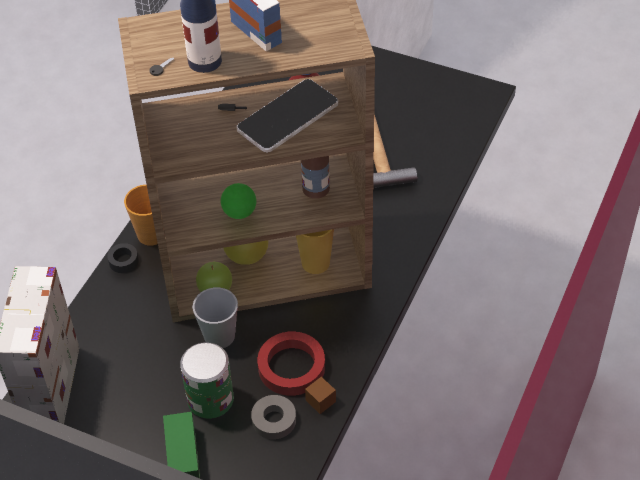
What distance separates the cup at (216, 315) from pixel (298, 336)? They're about 0.14 meters apart.
Find out if the box at (258, 20) is farther than 0.9 meters from the camera Yes.
Give me the depth of the bottle at (315, 177). About 2.00 meters from the camera.
Is the cup at (216, 315) nearer to the point the photo was taken from than pixel (27, 205)? Yes.
How far into the scene is pixel (298, 336), counting from the camera? Maybe 2.06 meters.
Report the point-to-point distance between pixel (380, 419) and pixel (169, 12). Close to 1.43 meters.
Give me the direct distance from pixel (340, 277) to the box at (258, 20). It's about 0.57 meters.
What's the range from the camera to pixel (5, 147)? About 3.58 meters.
